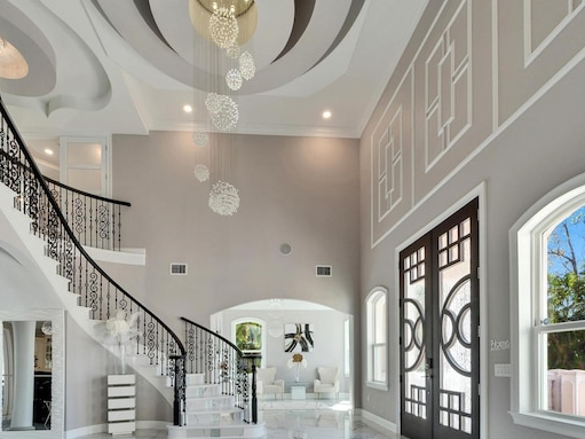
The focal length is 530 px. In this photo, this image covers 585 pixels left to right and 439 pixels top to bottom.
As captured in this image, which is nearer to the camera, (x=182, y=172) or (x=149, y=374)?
(x=149, y=374)

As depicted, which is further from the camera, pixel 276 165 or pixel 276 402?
pixel 276 402

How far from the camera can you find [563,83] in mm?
3745

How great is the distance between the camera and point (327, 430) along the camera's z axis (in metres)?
8.67

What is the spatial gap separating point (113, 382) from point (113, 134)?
5.11 meters

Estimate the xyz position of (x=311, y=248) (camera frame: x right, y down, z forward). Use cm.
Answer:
(40, 60, 1109)

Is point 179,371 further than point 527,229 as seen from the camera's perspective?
Yes

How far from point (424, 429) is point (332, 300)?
426cm

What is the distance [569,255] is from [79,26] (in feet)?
22.1

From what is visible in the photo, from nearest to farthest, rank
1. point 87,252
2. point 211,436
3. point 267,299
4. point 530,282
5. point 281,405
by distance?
point 530,282
point 211,436
point 87,252
point 267,299
point 281,405

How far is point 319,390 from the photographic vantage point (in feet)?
48.3

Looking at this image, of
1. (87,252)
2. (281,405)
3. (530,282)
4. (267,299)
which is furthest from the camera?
(281,405)

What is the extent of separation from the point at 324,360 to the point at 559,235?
42.7 feet

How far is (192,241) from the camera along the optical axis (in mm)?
10818

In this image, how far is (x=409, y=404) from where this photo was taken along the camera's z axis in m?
7.66

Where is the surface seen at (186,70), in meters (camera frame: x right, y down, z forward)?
(-1.72, -2.40, 8.42)

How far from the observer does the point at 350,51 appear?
7.94 meters

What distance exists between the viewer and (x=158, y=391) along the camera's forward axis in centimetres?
898

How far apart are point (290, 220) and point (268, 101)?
2535 mm

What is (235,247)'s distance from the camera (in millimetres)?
10898

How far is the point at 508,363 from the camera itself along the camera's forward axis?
14.9ft

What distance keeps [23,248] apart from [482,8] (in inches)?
230

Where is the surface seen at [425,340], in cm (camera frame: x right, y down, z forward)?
(174, 159, 701)
